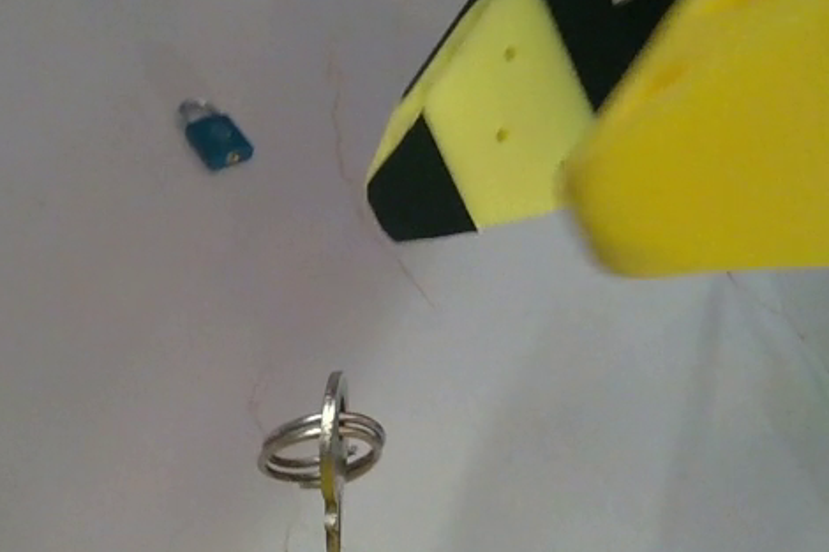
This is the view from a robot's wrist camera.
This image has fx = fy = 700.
- What would you say the width of the small teal padlock at pixel <212, 134> is?
- roughly 2.3 cm
